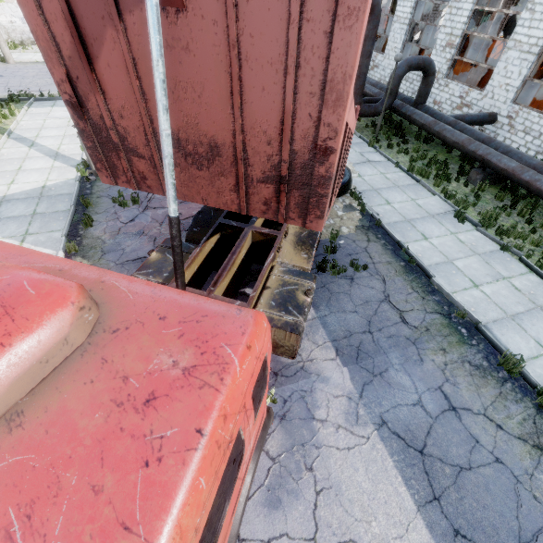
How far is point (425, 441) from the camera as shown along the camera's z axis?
494cm

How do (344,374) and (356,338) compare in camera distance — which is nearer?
(344,374)

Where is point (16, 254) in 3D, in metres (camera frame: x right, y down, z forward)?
(-1.97, -0.13, 2.33)

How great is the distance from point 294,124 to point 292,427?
4613mm

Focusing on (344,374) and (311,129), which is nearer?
(311,129)

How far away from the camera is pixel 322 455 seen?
474 centimetres

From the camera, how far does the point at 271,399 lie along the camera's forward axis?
5.19m

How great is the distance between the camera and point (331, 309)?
683 cm

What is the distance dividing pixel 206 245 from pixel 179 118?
2.95m

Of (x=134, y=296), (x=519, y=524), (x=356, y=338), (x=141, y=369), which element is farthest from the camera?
(x=356, y=338)

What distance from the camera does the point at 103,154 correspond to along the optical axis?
3.78 metres

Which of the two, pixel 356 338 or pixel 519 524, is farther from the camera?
pixel 356 338

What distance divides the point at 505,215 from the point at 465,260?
3454 millimetres

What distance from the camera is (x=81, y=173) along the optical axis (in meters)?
10.4

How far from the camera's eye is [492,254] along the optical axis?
27.9 ft

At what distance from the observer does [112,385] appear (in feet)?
5.30

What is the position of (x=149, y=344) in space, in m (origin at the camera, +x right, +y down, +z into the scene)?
(-0.73, 0.44, 1.80)

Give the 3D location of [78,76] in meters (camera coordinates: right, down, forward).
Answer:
(-1.98, -2.01, 3.09)

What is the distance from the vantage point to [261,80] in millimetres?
2586

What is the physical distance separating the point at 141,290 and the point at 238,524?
90.4 inches

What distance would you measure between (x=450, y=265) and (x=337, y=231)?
10.6ft

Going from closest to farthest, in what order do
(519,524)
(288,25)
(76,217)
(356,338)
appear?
(288,25), (519,524), (356,338), (76,217)

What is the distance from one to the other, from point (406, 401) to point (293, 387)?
2091 millimetres
